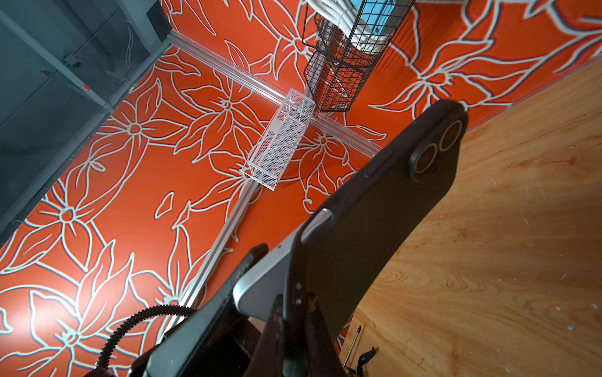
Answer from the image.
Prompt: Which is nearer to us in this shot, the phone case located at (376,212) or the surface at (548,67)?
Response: The phone case located at (376,212)

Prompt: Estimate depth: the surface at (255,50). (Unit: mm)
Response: 635 mm

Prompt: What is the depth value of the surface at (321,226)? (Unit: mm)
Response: 99 mm

